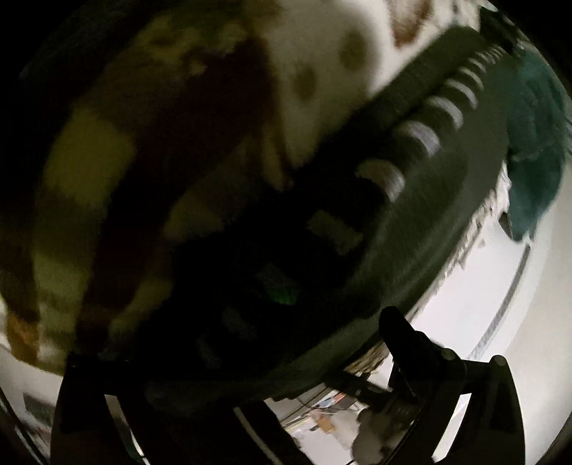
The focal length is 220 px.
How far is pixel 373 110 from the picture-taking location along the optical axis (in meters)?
0.093
